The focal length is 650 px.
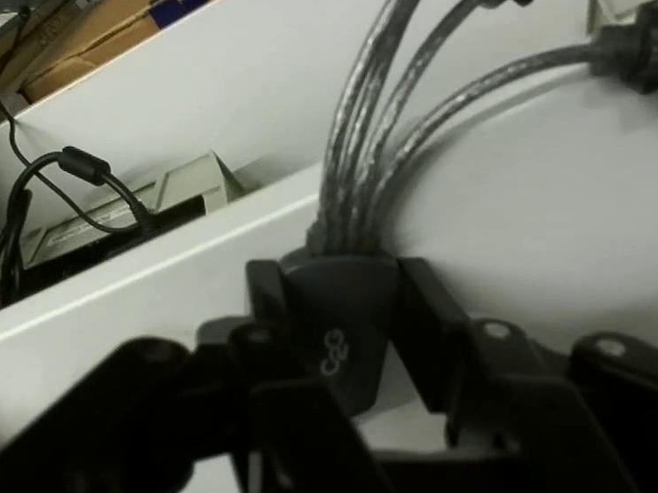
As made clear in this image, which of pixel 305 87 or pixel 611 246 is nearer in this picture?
pixel 611 246

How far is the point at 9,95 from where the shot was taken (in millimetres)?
550

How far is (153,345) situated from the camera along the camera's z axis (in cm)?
11.5

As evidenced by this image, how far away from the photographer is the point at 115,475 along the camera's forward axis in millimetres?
94

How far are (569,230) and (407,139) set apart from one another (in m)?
0.047

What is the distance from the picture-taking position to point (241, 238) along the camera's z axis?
0.581 ft

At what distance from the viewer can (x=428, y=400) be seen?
0.481ft

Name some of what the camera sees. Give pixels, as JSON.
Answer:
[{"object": "cable hub", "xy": [336, 331]}]

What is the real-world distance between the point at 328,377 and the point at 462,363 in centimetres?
5.4

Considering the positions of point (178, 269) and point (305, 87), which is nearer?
point (178, 269)

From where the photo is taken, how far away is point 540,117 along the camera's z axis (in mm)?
166

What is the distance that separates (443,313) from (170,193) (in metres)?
0.366

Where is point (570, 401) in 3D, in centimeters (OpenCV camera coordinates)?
(3.6, 2.3, 10.3)

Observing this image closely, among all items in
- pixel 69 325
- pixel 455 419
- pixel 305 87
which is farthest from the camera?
pixel 305 87

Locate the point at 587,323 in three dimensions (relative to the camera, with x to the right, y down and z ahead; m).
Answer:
(0.066, 0.020, 0.179)

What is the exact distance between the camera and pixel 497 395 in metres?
0.103

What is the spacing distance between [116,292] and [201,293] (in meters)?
0.024

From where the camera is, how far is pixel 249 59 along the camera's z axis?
49.7 cm
